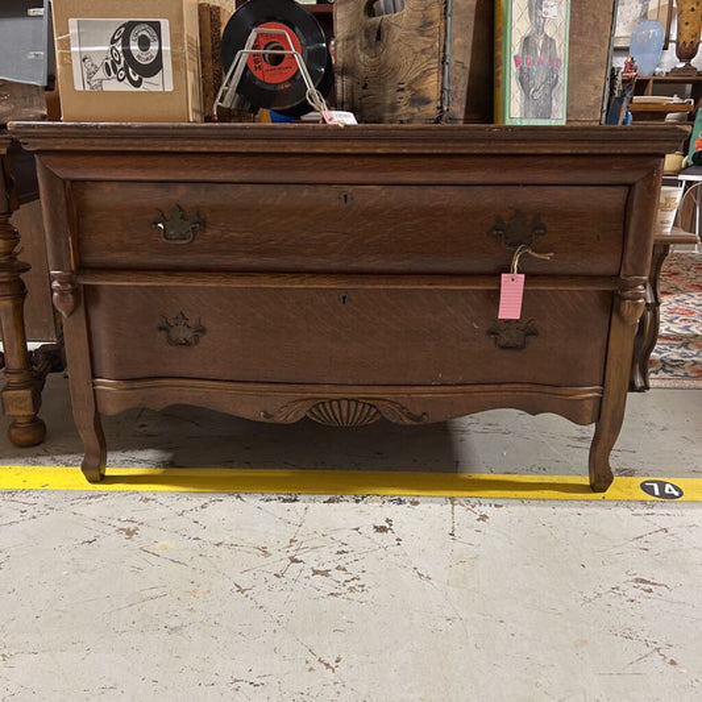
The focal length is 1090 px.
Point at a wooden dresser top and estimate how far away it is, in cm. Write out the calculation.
Location: (362, 137)
Opposite edges: (9, 127), (684, 137)
Span in pixels = √((684 - 9)² + (137 - 127)²) = 675 px
True span ≈ 101.4 cm
Distance from the camera = focal length · true span / span in pixels = 1090 · 101.4 / 675 = 163.7 cm
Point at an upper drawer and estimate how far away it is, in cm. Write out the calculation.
Location: (348, 225)
Opposite edges: (79, 225), (621, 229)
Span in pixels = √((621 - 79)² + (229 - 225)²) = 542 px
True span ≈ 84.8 cm
Distance from the camera = focal length · true span / span in pixels = 1090 · 84.8 / 542 = 170.5 cm
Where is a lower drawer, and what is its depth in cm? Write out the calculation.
Location: (345, 333)
Opposite edges: (92, 329), (606, 341)
Span in pixels = √((606 - 92)² + (341 - 329)²) = 514 px
True span ≈ 83.8 cm
Distance from the camera = focal length · true span / span in pixels = 1090 · 83.8 / 514 = 177.7 cm
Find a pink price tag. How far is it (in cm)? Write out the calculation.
Location: (511, 295)
Opposite edges: (509, 318), (514, 274)
Span in pixels = √((514 - 509)² + (318 - 274)²) = 44 px
True span ≈ 6.9 cm
Distance from the camera = focal length · true span / span in pixels = 1090 · 6.9 / 44 = 170.9 cm
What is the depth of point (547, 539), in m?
1.736
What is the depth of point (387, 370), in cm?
179.4
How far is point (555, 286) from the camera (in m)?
1.717
